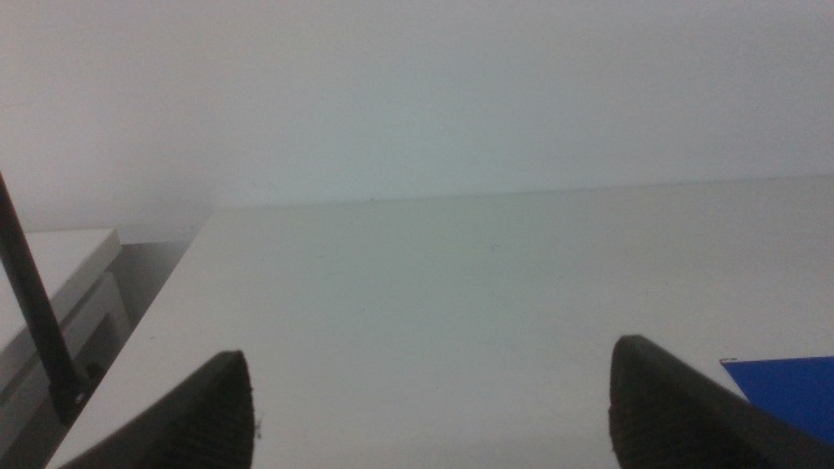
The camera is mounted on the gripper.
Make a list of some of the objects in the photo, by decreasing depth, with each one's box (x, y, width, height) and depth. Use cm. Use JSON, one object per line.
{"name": "white cabinet", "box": [0, 229, 132, 228], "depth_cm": 56.0}
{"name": "black metal pole", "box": [0, 173, 90, 252], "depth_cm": 44.1}
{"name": "blue flat panel", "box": [722, 357, 112, 87], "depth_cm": 35.1}

